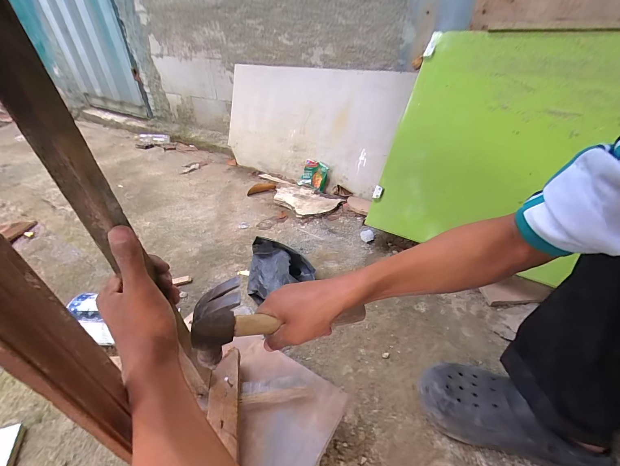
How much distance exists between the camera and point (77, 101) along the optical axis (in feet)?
7.062

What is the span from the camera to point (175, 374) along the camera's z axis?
236 mm

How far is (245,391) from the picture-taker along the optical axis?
0.417 metres

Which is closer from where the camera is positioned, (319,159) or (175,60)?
(319,159)

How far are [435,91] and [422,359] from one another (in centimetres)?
67.1

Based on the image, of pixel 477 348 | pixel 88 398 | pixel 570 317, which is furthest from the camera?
pixel 477 348

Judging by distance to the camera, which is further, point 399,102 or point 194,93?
point 194,93

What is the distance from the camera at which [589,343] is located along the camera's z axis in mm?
345

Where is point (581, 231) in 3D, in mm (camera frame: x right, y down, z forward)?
(260, -2, 266)

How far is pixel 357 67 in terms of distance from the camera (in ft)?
3.637

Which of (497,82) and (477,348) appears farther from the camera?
(497,82)

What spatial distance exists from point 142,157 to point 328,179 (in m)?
1.097

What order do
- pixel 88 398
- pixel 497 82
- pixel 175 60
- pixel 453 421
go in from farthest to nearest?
1. pixel 175 60
2. pixel 497 82
3. pixel 453 421
4. pixel 88 398

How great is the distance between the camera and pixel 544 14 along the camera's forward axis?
0.746 m

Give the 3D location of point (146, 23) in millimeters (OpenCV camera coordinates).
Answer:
(-806, -1032, 1370)

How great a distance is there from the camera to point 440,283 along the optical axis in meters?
0.332

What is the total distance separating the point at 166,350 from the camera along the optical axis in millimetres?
249

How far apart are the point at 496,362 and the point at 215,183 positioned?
117.7 centimetres

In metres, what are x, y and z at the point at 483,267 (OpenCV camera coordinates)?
(0.206, 0.041, 0.330)

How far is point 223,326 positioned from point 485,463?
475 mm

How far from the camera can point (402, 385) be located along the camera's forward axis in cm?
54.5

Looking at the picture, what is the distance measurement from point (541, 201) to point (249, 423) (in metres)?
0.468

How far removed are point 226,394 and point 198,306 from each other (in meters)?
0.173
